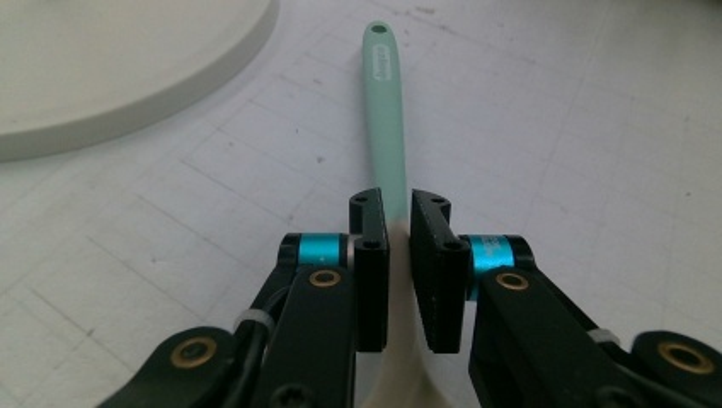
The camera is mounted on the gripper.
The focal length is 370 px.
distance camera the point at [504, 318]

5.9 cm

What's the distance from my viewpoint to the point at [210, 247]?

11.9 cm

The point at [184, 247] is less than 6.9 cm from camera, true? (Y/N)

N

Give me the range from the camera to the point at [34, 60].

14.5 cm

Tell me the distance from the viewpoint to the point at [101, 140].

13.8 cm

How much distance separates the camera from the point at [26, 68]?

14.2 cm

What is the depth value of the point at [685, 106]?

17.1 cm

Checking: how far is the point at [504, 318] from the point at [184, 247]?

9.9 cm

